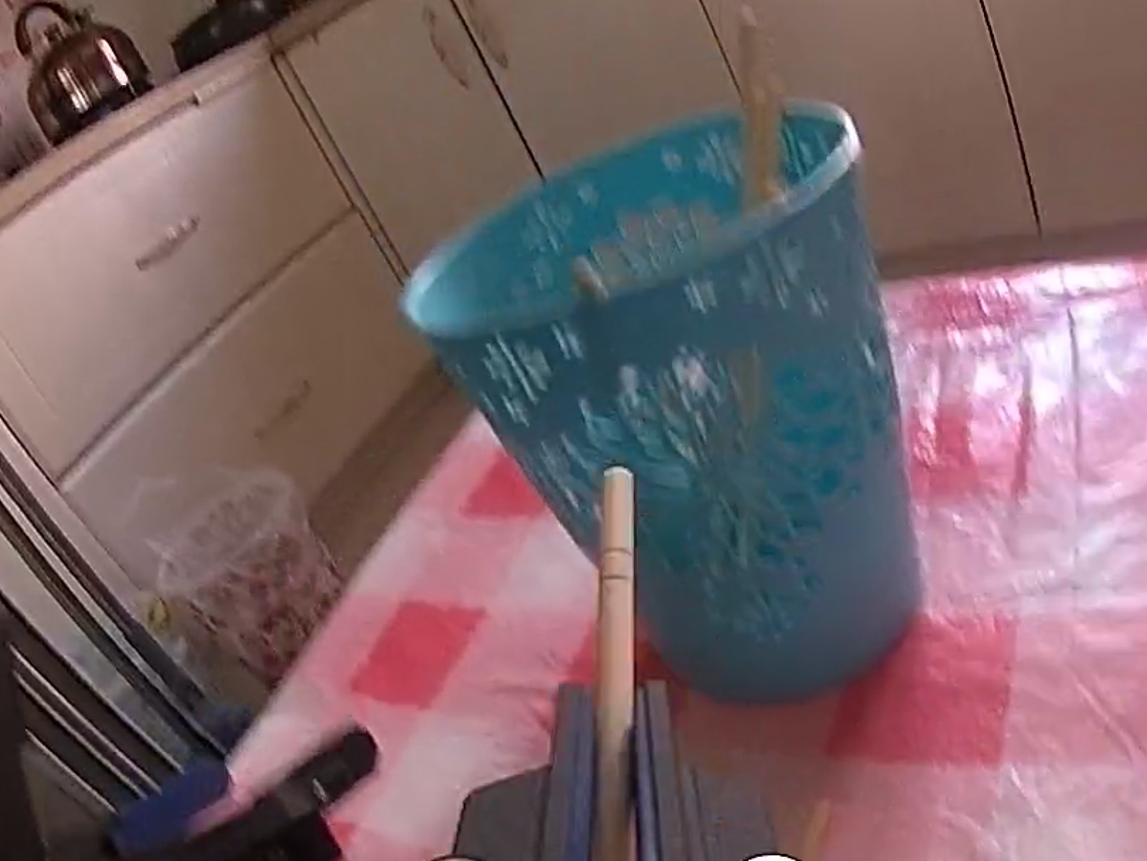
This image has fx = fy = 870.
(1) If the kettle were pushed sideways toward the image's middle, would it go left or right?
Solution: right
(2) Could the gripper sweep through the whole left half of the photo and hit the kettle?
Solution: yes
